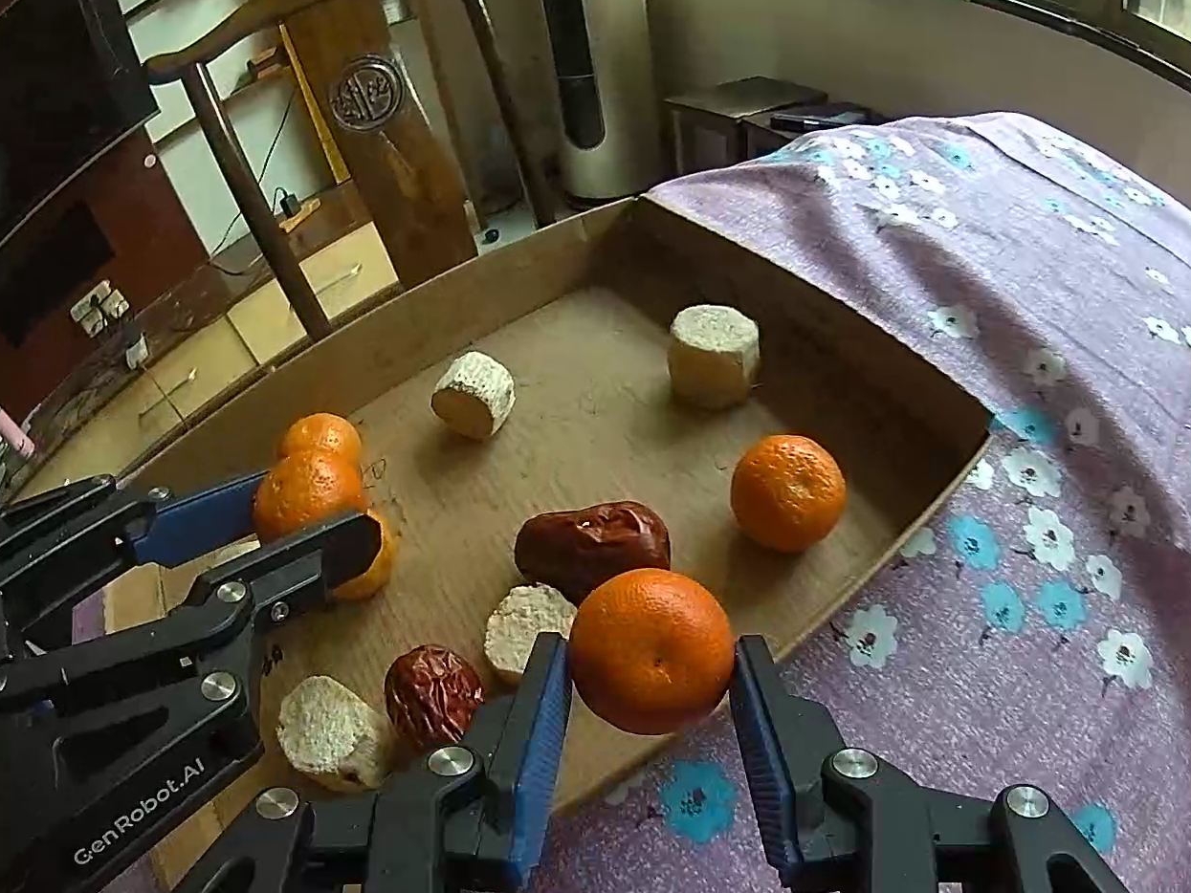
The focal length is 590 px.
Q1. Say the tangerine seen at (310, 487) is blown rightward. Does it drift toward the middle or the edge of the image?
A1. the middle

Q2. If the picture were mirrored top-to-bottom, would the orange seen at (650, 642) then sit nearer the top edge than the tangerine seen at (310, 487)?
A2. yes

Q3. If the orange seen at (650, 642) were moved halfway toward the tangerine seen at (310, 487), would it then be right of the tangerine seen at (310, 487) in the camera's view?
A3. yes

